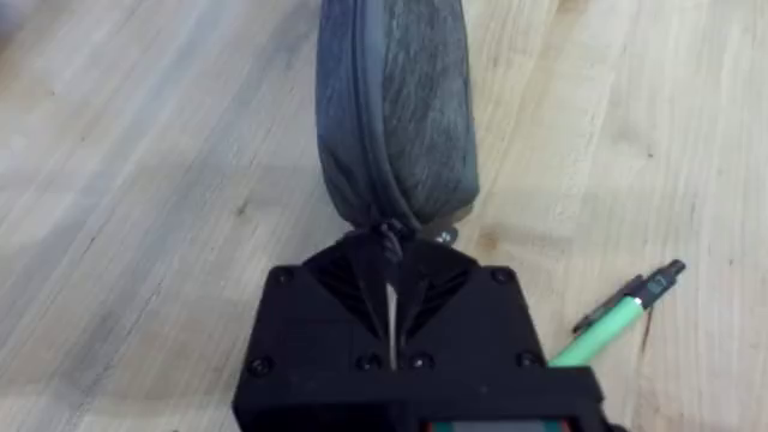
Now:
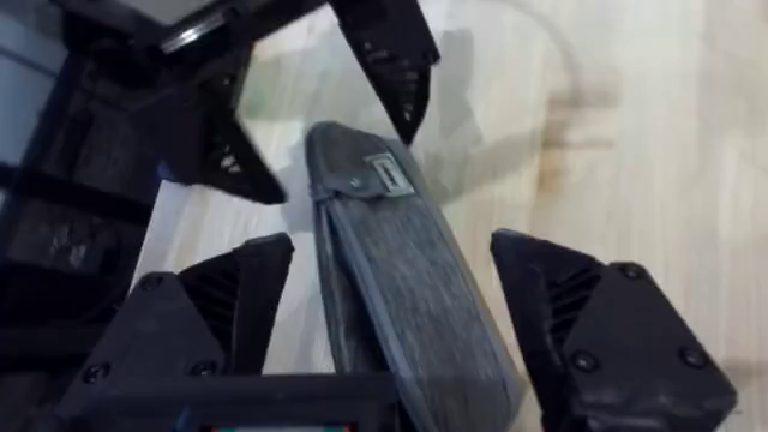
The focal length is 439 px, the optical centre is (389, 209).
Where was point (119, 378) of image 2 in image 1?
on the gripper
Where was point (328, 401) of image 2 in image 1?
on the gripper
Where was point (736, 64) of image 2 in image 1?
out of view
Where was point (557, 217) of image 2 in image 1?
[575, 39]
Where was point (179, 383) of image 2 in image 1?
on the gripper
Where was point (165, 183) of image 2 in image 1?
out of view
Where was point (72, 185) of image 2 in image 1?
out of view
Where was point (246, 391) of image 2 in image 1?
on the gripper
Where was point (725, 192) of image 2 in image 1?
[730, 55]
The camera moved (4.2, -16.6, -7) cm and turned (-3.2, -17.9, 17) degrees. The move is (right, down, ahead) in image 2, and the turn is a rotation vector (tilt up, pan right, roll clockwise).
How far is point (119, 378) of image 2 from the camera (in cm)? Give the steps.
Same point in image 1: it moves with the camera, so can't triangulate
Depth by eye ≈ 10.8 cm
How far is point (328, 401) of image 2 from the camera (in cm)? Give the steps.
Same point in image 1: it moves with the camera, so can't triangulate
Depth by eye ≈ 9.5 cm
